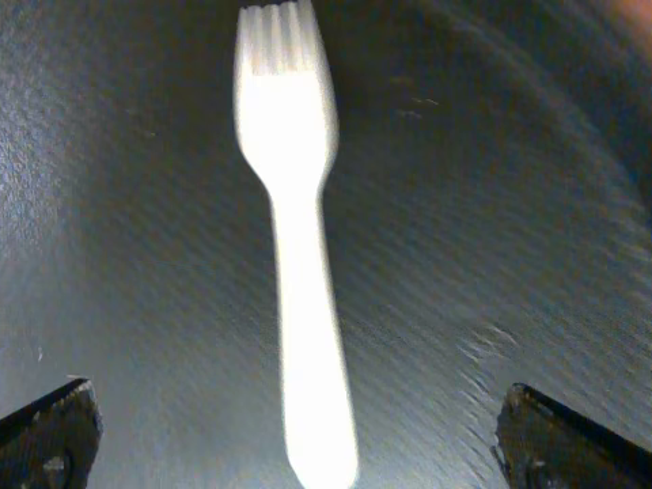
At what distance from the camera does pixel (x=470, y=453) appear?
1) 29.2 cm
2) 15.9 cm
2) 15.9 cm
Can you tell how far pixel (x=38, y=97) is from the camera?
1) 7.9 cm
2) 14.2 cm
2) 14.2 cm
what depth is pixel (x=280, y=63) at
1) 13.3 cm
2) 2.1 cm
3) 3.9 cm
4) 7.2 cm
1) 13.3 cm
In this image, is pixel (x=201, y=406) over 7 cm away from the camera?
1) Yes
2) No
1) Yes
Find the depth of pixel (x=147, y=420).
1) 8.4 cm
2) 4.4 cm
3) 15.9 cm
3) 15.9 cm
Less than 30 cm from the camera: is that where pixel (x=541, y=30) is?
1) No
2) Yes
2) Yes
